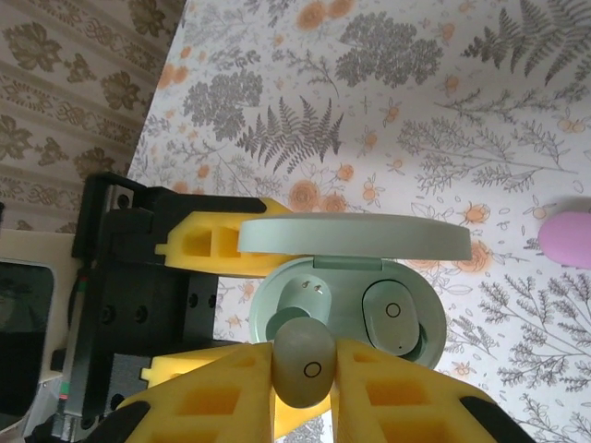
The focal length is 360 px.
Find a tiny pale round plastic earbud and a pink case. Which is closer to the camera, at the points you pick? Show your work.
Tiny pale round plastic earbud: pixel (305, 346), depth ≈ 8.0 cm
Pink case: pixel (565, 235), depth ≈ 26.5 cm
Comparison: 8.0 < 26.5
Closer: tiny pale round plastic earbud
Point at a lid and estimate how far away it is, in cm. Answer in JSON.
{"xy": [376, 235], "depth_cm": 7.5}
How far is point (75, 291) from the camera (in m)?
0.134
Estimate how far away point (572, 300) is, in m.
0.277
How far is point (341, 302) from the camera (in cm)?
10.8
